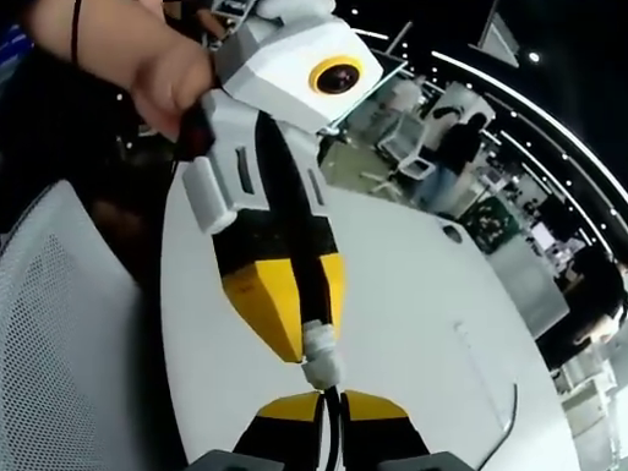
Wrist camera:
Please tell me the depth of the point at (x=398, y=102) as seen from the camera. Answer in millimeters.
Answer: About 3225 millimeters
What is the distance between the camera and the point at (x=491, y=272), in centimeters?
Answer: About 91.7 centimeters
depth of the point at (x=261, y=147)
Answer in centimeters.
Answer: About 14.9 centimeters
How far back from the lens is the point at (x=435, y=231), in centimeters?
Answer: About 85.7 centimeters
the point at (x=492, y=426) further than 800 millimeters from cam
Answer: No
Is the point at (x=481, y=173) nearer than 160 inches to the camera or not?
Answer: Yes
